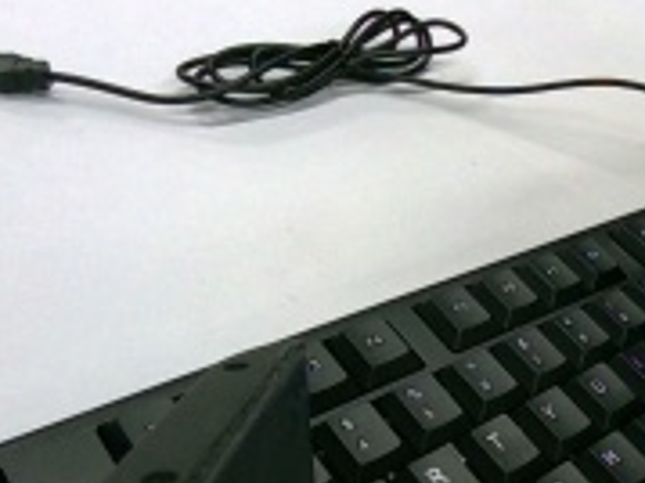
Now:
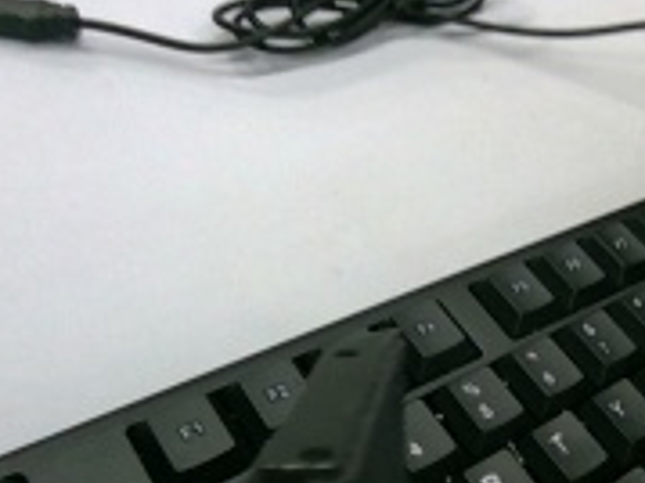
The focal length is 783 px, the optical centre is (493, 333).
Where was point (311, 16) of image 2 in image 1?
[268, 73]
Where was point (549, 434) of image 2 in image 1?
[486, 433]
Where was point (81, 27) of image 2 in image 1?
[52, 80]
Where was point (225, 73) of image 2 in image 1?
[187, 123]
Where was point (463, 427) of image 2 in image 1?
[408, 426]
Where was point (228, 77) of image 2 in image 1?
[191, 126]
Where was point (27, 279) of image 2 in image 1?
[0, 301]
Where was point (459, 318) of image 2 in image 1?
[404, 334]
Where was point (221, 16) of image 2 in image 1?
[184, 71]
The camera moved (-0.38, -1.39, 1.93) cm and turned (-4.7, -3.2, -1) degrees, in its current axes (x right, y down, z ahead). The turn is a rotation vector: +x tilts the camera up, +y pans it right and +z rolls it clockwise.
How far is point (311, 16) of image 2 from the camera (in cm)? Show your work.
Same point in image 1: (268, 73)
Lens distortion: small
With the camera's turn undone = (268, 73) rotated by (4.7, 3.2, 1) degrees = (314, 0)
Disparity in y = 0 − 16 = -16 px
Pixels from centre = 0 − 333 = -333 px
Depth = (focal length × move down − pixels from centre × move ahead) ÷ disparity = (783 × (-1.39) − (-333) × 1.93) ÷ (-16) = (-1088.37 − (-642.69)) ÷ (-16) = -445.68 ÷ (-16) = 27.9 cm
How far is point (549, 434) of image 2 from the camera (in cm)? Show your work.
Same point in image 1: (486, 433)
Lens distortion: small
With the camera's turn undone = (486, 433) rotated by (4.7, 3.2, 1) degrees = (528, 369)
Disparity in y = 369 − 434 = -65 px
Pixels from centre = 369 − 333 = 36 px
Depth = (focal length × move down − pixels from centre × move ahead) ÷ disparity = (783 × (-1.39) − 36 × 1.93) ÷ (-65) = (-1088.37 − 69.48) ÷ (-65) = -1157.85 ÷ (-65) = 17.8 cm
